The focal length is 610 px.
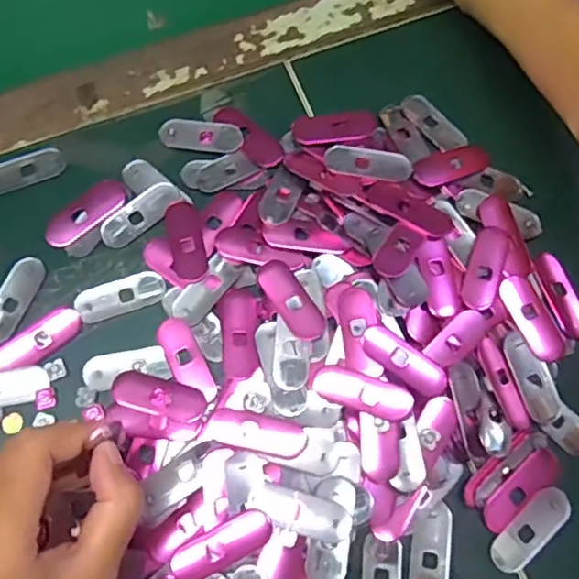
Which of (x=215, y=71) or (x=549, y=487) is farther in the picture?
(x=215, y=71)

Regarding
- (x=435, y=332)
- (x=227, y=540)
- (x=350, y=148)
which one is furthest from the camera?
(x=350, y=148)

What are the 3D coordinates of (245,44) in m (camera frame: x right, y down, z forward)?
(-0.028, -0.156, 0.386)

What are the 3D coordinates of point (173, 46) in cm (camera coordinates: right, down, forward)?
(-7.3, -15.4, 38.5)

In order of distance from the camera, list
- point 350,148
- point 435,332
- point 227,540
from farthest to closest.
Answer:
point 350,148
point 435,332
point 227,540

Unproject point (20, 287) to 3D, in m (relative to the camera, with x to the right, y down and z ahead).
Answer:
(-0.149, -0.001, 0.337)

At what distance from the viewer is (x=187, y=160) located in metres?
0.358

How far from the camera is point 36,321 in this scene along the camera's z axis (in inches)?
13.02

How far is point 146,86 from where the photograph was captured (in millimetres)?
379

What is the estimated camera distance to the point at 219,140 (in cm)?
36.0

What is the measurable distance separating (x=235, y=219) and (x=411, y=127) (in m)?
0.122

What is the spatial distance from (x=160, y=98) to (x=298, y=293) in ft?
0.509

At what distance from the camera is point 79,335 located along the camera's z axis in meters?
0.330

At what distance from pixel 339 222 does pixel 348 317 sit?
5.8 cm

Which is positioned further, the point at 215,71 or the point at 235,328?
the point at 215,71

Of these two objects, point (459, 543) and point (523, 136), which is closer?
point (459, 543)

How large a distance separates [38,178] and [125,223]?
6.0 centimetres

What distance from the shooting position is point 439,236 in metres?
0.337

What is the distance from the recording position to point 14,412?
1.047 ft

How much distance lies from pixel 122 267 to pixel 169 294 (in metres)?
0.033

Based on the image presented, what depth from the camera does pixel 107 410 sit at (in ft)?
1.041

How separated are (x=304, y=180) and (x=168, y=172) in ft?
0.263

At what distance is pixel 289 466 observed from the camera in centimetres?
30.5
